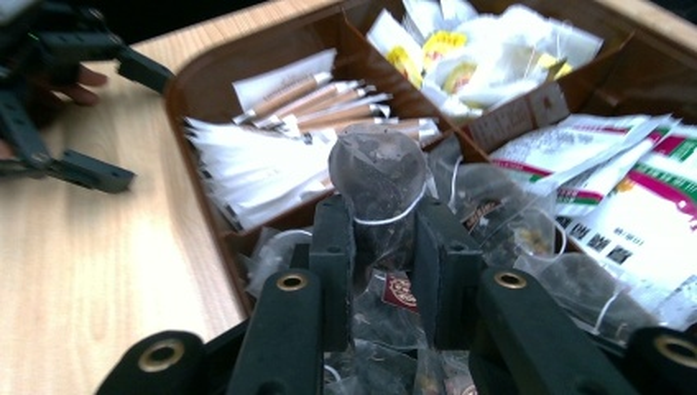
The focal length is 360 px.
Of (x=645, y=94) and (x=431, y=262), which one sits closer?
(x=431, y=262)

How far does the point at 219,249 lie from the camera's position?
145 millimetres

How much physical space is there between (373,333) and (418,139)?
0.09 m

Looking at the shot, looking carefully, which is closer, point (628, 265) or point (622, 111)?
point (628, 265)

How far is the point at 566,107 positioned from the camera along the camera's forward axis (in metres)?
0.23

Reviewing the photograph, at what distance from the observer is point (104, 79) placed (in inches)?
11.00

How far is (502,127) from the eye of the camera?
204mm

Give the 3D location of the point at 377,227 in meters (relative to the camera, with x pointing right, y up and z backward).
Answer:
(0.008, -0.008, -0.093)

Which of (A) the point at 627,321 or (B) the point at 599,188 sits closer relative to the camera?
(A) the point at 627,321

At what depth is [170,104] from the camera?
0.638 feet

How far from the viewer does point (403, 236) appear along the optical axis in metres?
0.09

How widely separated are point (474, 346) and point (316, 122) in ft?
0.52

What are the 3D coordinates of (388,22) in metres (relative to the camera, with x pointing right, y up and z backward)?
(0.028, 0.118, -0.241)

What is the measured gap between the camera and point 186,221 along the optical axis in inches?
8.90

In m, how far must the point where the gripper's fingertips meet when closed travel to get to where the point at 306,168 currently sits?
0.07

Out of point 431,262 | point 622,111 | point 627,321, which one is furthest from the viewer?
point 622,111

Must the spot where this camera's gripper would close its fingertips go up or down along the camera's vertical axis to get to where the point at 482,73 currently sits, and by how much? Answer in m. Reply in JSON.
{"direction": "up", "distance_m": 0.079}

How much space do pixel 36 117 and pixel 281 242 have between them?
0.27 m

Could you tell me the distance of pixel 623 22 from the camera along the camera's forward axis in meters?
0.20

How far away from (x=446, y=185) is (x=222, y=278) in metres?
0.13

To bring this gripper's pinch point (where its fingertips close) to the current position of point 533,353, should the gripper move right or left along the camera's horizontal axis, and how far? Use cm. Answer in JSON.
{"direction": "right", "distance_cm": 1.8}

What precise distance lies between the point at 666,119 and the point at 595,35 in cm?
7.1

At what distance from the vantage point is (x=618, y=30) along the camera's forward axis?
0.682 ft

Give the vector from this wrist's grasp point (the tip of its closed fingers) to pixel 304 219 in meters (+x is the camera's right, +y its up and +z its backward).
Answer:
(-0.029, -0.004, -0.054)

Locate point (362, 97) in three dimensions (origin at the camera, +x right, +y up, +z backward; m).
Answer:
(0.009, 0.062, -0.225)

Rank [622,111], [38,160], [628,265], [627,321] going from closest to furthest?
1. [627,321]
2. [628,265]
3. [38,160]
4. [622,111]

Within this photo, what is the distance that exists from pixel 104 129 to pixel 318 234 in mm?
275
